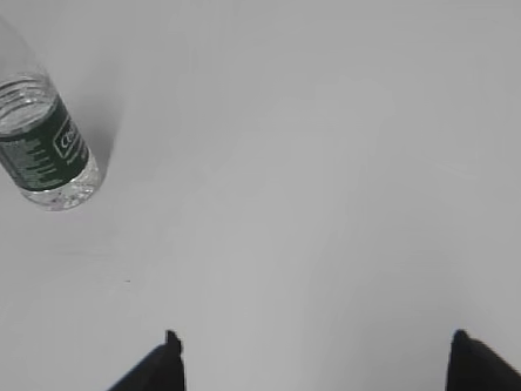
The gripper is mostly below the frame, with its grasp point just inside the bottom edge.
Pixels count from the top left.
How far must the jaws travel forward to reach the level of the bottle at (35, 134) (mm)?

301 mm.

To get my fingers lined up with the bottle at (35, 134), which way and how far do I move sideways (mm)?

Left 185 mm.

